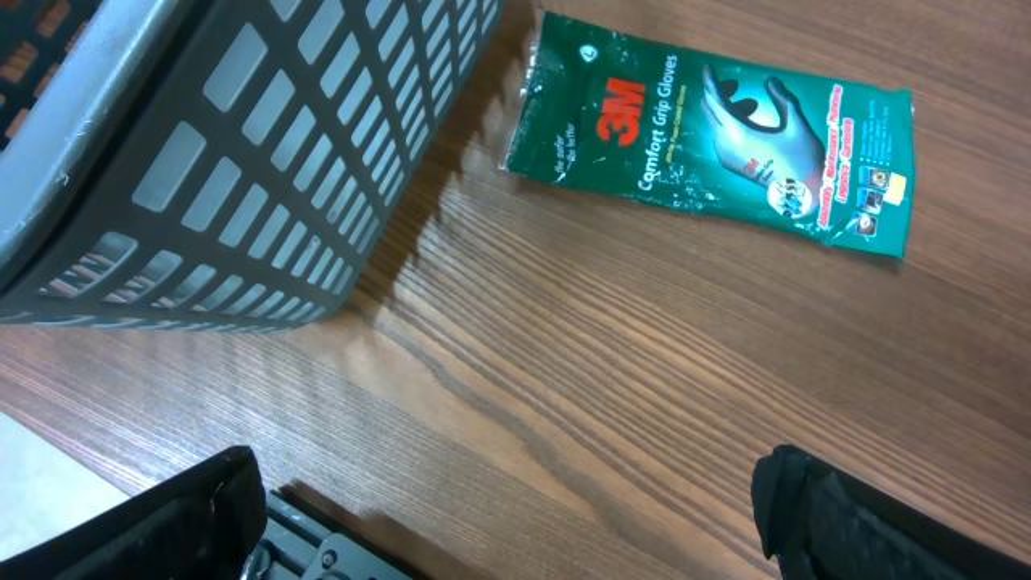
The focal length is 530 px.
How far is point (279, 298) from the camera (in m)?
0.266
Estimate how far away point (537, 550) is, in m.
0.347
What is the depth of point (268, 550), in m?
0.331
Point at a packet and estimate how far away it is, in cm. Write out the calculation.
Pixel: (685, 129)
Edges: (523, 93), (914, 178)
Size in the image = sqrt((914 - 523)^2 + (178 - 93)^2) = 400 px
Actual size ≈ 29.3 cm
Distance from the camera = focal length * actual size / size in the image = 530 * 29.3 / 400 = 38.8 cm
